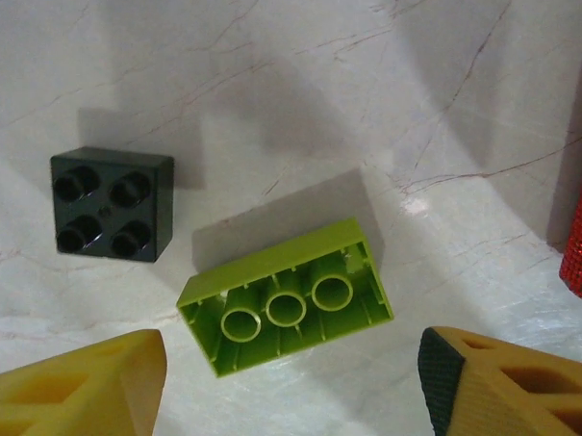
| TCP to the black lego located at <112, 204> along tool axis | 31 millimeters |
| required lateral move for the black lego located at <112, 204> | Left |
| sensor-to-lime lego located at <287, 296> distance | 131 millimeters |
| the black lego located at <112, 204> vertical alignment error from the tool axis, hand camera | 24 millimeters up |
